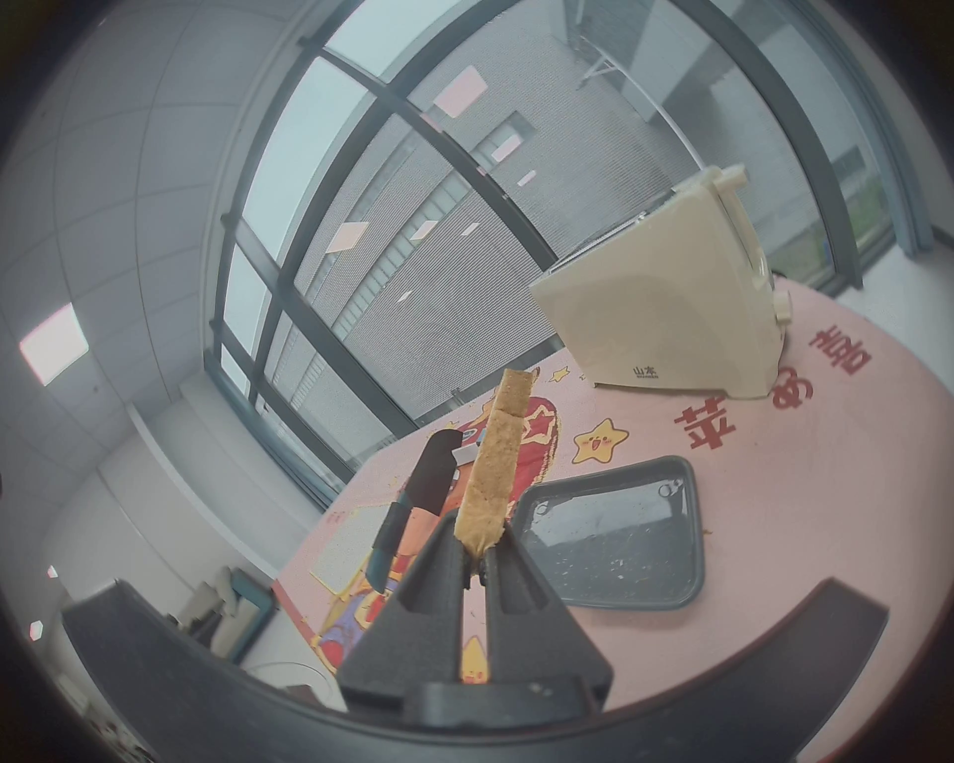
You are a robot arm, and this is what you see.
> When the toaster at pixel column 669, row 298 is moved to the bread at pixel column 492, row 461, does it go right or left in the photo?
Left
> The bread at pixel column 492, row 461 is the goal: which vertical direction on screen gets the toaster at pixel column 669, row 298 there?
Down
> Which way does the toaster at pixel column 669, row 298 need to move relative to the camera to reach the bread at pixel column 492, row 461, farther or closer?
Closer
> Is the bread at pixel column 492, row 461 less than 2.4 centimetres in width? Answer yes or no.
Yes
